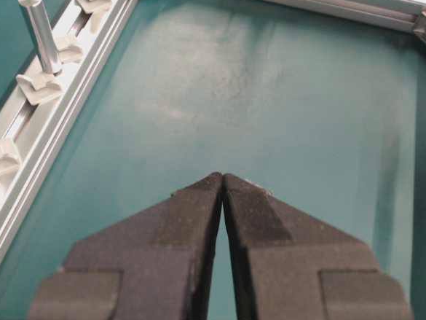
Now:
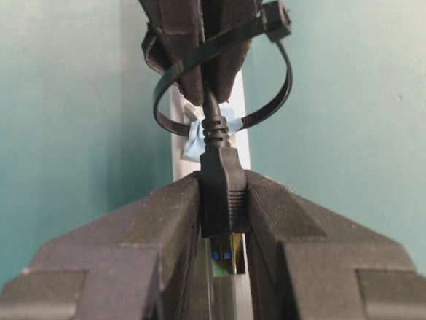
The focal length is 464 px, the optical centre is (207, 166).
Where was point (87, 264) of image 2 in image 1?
on the gripper
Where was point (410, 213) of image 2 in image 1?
out of view
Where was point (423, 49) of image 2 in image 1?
out of view
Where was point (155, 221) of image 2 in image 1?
on the gripper
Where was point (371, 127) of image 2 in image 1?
out of view
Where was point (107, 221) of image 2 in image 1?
on the gripper
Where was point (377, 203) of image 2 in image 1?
out of view
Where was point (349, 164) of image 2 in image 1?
out of view
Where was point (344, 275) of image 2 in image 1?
on the gripper
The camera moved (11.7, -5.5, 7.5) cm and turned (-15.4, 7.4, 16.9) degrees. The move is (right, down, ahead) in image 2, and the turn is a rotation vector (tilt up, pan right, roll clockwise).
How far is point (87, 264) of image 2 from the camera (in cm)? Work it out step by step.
Same point in image 1: it moves with the camera, so can't triangulate
Estimated depth: about 7.6 cm
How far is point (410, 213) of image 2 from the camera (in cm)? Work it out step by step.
Same point in image 1: out of view, so can't triangulate
Estimated depth: about 20.4 cm
